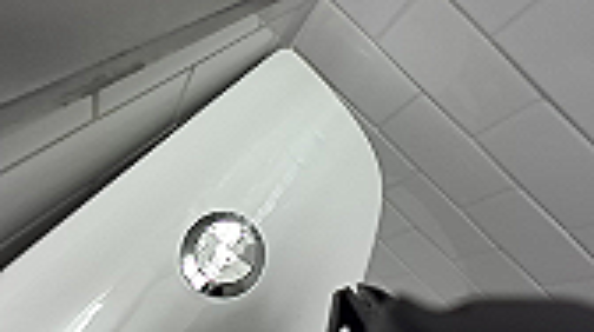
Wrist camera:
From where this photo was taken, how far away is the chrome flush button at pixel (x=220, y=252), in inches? 8.7
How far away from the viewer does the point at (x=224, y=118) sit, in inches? 10.6
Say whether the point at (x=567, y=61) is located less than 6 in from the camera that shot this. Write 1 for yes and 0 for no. 0
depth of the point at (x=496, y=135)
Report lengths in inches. 13.4
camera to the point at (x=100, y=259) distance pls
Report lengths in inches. 7.3
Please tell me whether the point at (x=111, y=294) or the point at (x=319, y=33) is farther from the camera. point at (x=319, y=33)
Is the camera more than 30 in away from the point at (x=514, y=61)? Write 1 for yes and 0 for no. 0
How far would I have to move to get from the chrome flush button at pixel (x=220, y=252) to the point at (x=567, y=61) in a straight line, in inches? 13.0
